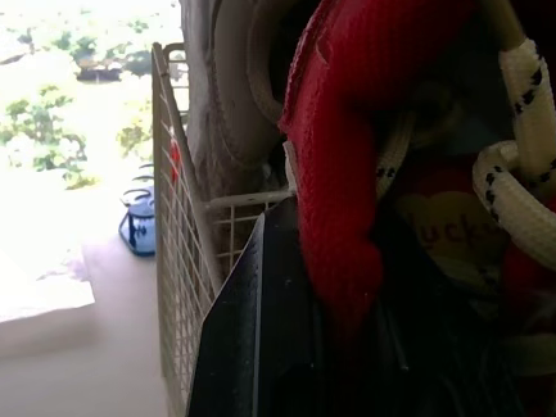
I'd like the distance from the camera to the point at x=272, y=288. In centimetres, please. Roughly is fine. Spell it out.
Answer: six centimetres
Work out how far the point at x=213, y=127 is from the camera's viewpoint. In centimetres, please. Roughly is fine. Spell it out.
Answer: sixteen centimetres
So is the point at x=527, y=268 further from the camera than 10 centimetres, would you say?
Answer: no
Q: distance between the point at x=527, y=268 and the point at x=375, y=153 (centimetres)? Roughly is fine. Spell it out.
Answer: two centimetres
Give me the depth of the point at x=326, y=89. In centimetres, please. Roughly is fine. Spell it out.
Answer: six centimetres
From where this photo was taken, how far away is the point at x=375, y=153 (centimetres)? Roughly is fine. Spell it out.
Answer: seven centimetres
